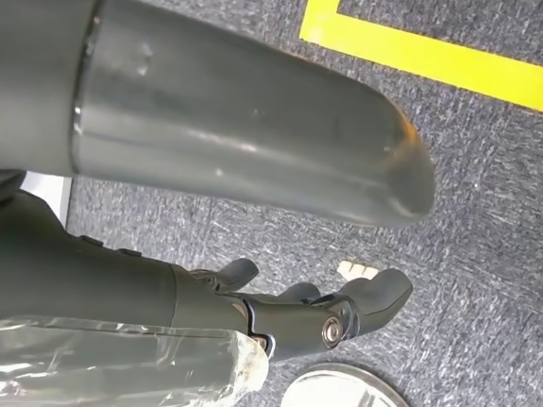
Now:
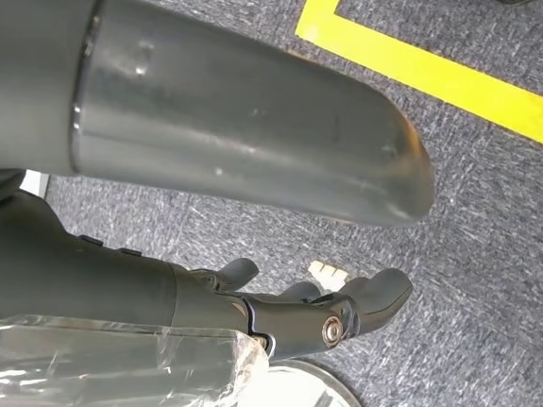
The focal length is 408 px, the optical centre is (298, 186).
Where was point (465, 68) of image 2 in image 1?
[475, 51]
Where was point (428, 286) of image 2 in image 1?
[461, 274]
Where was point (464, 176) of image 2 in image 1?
[486, 159]
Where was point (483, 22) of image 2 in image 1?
[489, 3]
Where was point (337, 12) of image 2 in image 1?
[340, 11]
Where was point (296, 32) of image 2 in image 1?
[301, 36]
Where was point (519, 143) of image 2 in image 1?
[539, 119]
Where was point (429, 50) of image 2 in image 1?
[436, 37]
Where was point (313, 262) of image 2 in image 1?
[341, 263]
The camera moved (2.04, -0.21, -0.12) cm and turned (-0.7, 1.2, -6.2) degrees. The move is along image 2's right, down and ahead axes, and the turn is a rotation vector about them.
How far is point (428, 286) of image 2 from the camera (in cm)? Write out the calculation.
Same point in image 1: (461, 274)
Lens distortion: small
Corrected for the turn = (461, 274) rotated by (0.7, -1.2, 6.2) degrees = (441, 285)
Parallax in x = 441 - 428 = 13 px
Pixels from centre = 441 - 298 = 143 px
Depth = (focal length * move right - pixels from centre * move ahead) / parallax = (408 * 2.04 - 143 * (-0.12)) / 13 = (832.32 - (-17.16)) / 13 = 849.48 / 13 = 65.3 cm
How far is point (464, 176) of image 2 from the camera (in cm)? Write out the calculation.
Same point in image 1: (486, 159)
Lens distortion: small
Corrected for the turn = (486, 159) rotated by (0.7, -1.2, 6.2) degrees = (478, 174)
Parallax in x = 478 - 464 = 14 px
Pixels from centre = 478 - 298 = 180 px
Depth = (focal length * move right - pixels from centre * move ahead) / parallax = (408 * 2.04 - 180 * (-0.12)) / 14 = (832.32 - (-21.6)) / 14 = 853.92 / 14 = 61.0 cm
